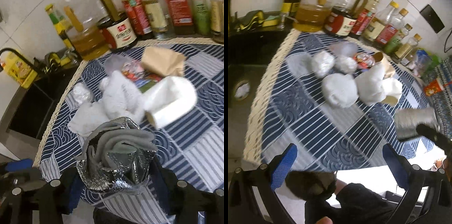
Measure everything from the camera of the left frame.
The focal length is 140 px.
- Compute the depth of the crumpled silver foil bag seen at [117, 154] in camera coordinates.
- 0.084 m
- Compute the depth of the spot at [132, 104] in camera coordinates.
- 0.212 m
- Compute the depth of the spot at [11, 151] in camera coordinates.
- 0.433 m
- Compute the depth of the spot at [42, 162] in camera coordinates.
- 0.289 m
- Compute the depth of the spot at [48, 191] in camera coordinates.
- 0.066 m
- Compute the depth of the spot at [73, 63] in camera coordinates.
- 0.520 m
